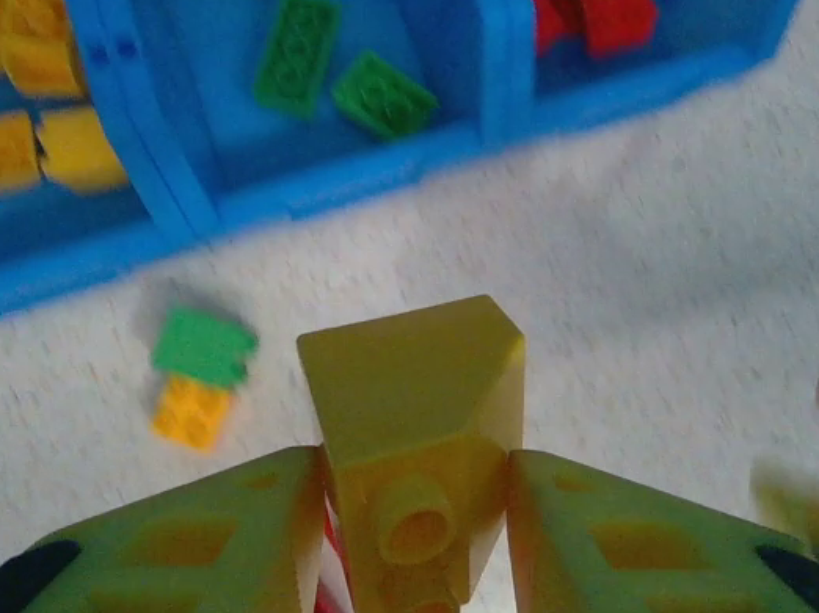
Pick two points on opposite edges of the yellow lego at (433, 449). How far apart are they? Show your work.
True size ≈ 4.4 cm
Edges: (404, 313), (467, 603)
Apparent size = √((467 - 404)² + (603 - 313)²) = 297 px
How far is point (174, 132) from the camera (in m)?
0.241
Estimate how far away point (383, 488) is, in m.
0.077
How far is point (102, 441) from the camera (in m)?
0.313
